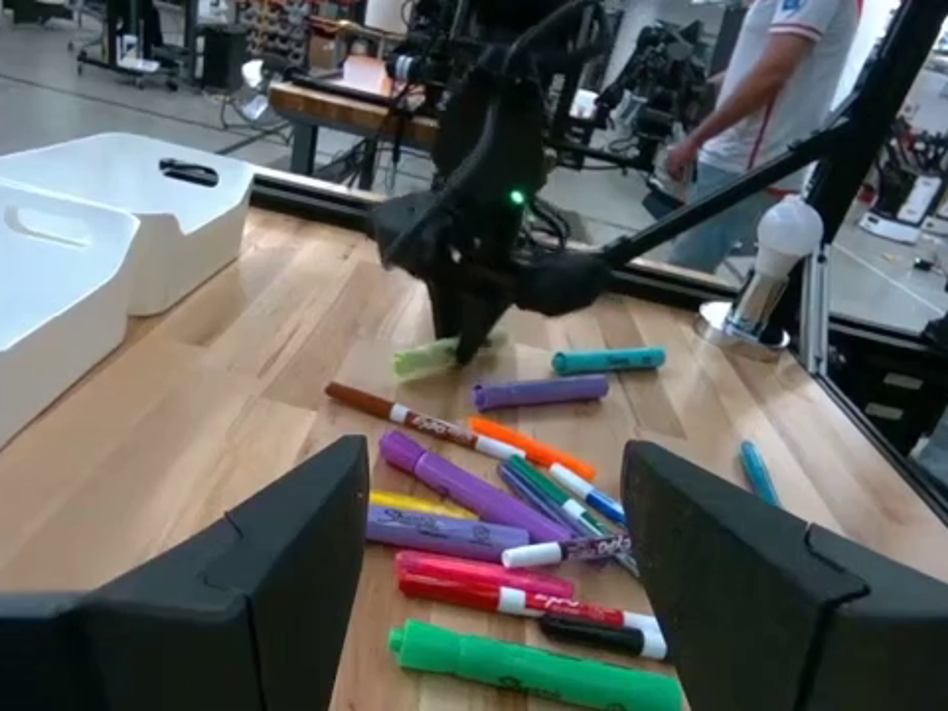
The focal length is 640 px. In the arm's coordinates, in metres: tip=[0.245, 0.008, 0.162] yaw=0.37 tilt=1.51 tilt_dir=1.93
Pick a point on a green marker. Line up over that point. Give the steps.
Green marker: pixel (557, 678)
Going straight down, the gripper lands: below the picture
Error right in the picture ≈ 0.064 m
Error up in the picture ≈ 0.091 m
Picture right, in the arm's axes = (cos(yaw), sin(yaw)) = (cos(0.37), sin(0.37)) = (0.932, 0.362)
Picture up, in the arm's axes = (-sin(yaw), cos(yaw)) = (-0.362, 0.932)
Move = error right × picture right + error up × picture up = 0.064 × (0.932, 0.362) + 0.091 × (-0.362, 0.932) = (0.027, 0.108) m
Target = tip + move = (0.245, 0.008) + (0.027, 0.108) = (0.272, 0.116) m
Length of the move = √(0.027² + 0.108²) = 0.111 m
Lined up to begin with (within 0.02 m)? 0.111 ≥ 0.02, so no
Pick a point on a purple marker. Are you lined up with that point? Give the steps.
Purple marker: pixel (443, 476)
Going straight down, the gripper lands: below the picture
Error right in the picture ≈ 0.014 m
Error up in the picture ≈ 0.210 m
Picture right, in the arm's axes = (cos(yaw), sin(yaw)) = (cos(0.37), sin(0.37)) = (0.932, 0.362)
Picture up, in the arm's axes = (-sin(yaw), cos(yaw)) = (-0.362, 0.932)
Move = error right × picture right + error up × picture up = 0.014 × (0.932, 0.362) + 0.210 × (-0.362, 0.932) = (-0.063, 0.201) m
Target = tip + move = (0.245, 0.008) + (-0.063, 0.201) = (0.182, 0.209) m
Length of the move = √((-0.063)² + 0.201²) = 0.211 m
Lined up (within 0.02 m)? 0.211 ≥ 0.02, so no
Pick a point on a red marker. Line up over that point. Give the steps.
Red marker: pixel (478, 595)
Going straight down, the gripper lands: below the picture
Error right in the picture ≈ 0.034 m
Error up in the picture ≈ 0.131 m
Picture right, in the arm's axes = (cos(yaw), sin(yaw)) = (cos(0.37), sin(0.37)) = (0.932, 0.362)
Picture up, in the arm's axes = (-sin(yaw), cos(yaw)) = (-0.362, 0.932)
Move = error right × picture right + error up × picture up = 0.034 × (0.932, 0.362) + 0.131 × (-0.362, 0.932) = (-0.016, 0.134) m
Target = tip + move = (0.245, 0.008) + (-0.016, 0.134) = (0.229, 0.142) m
Length of the move = √((-0.016)² + 0.134²) = 0.135 m
Lined up to begin with (within 0.02 m)? 0.135 ≥ 0.02, so no
